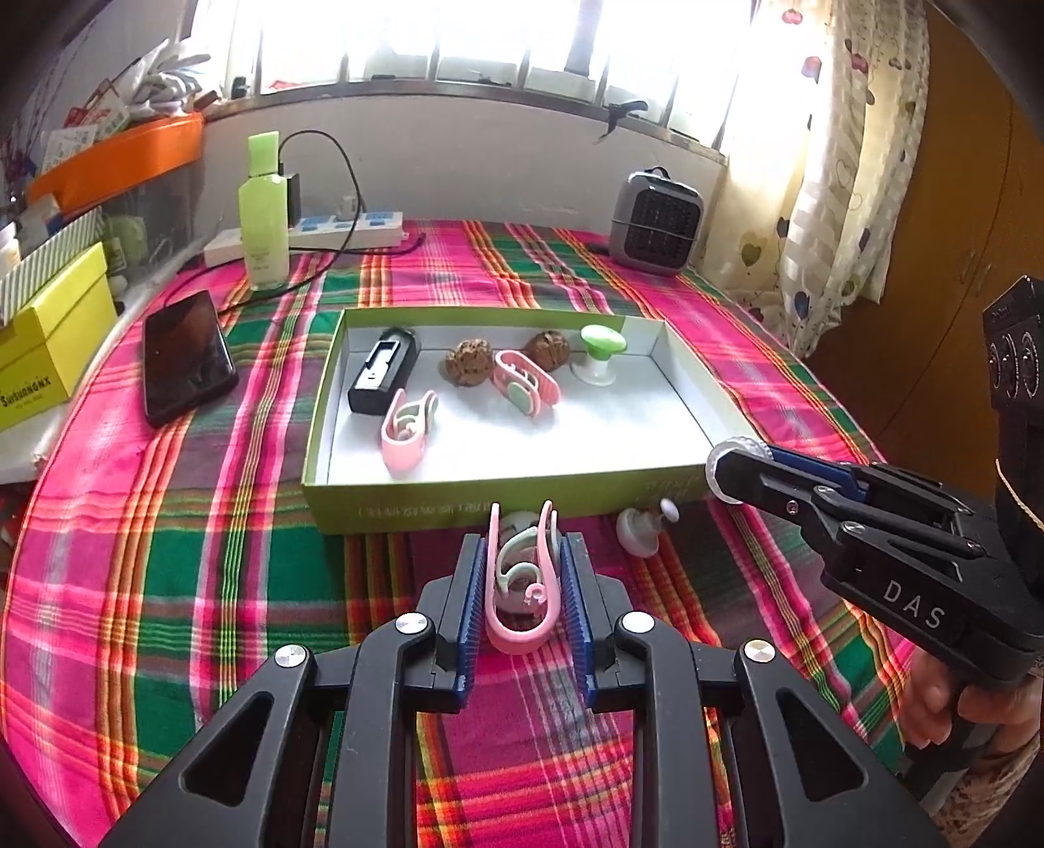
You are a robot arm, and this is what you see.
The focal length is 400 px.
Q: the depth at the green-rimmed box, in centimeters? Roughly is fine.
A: 24 cm
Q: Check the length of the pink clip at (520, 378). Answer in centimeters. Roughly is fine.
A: 5 cm
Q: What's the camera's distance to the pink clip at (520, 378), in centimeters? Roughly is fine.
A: 24 cm
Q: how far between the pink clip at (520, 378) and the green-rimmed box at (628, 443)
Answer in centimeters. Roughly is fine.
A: 8 cm
